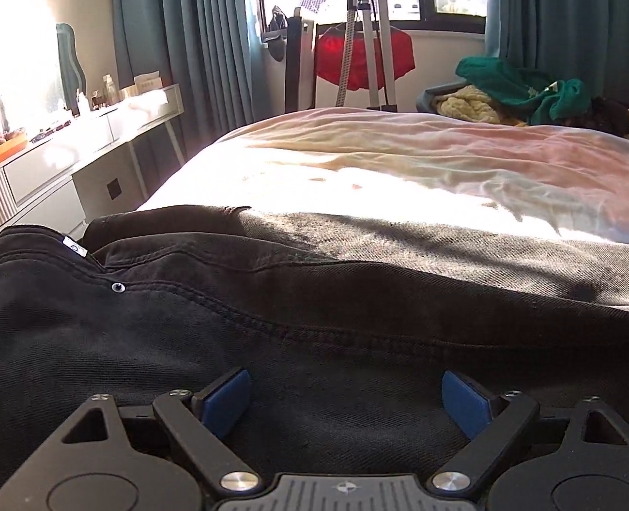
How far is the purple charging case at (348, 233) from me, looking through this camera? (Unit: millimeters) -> I can't tell, because I don't see any purple charging case.
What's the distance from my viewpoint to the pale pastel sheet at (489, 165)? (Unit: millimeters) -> 425 millimetres.
